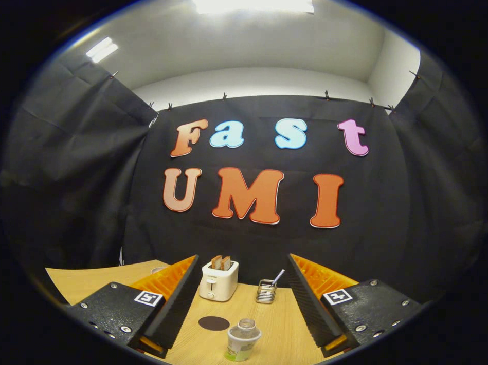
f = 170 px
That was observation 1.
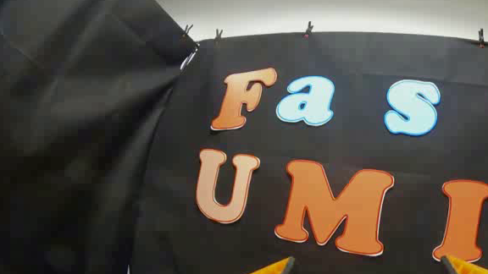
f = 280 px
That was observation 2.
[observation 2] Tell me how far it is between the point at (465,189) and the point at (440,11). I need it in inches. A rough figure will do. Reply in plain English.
About 72 in.
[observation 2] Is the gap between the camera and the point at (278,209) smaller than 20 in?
No
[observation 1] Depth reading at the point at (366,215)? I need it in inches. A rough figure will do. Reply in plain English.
It's roughly 26 in from the lens.
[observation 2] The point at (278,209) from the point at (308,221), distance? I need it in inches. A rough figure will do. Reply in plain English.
Estimated: 5 in.
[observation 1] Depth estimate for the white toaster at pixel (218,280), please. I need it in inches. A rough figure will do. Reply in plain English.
20 in from the camera.
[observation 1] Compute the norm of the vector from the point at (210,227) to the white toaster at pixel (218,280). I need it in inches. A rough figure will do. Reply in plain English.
Around 15 in.
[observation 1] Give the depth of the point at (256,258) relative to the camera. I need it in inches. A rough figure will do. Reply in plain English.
Looks like 30 in.
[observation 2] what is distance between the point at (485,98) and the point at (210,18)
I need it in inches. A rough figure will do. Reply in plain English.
Around 100 in.
